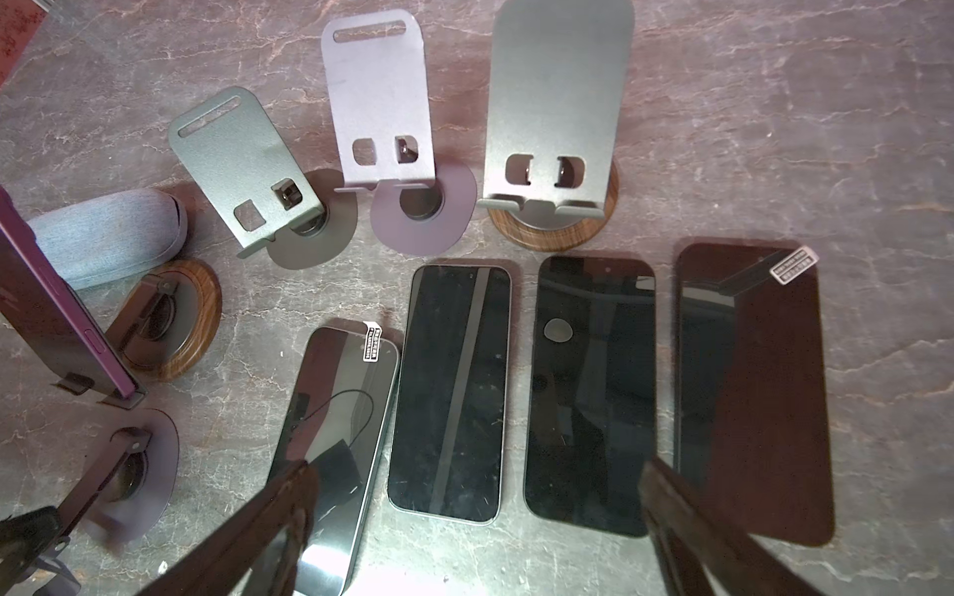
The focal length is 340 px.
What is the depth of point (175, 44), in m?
0.371
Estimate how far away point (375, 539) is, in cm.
20.7
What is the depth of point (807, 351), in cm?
18.4
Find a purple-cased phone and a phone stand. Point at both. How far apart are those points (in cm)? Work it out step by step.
Purple-cased phone: pixel (77, 342), depth ≈ 19.9 cm
Phone stand: pixel (561, 42), depth ≈ 16.5 cm
Gap in the image plane ≈ 31.3 cm
Depth gap = 19.9 − 16.5 = 3.4 cm
Distance = √(gap in the image plane² + depth gap²) = √(31.3² + 3.4²) = 31.5 cm
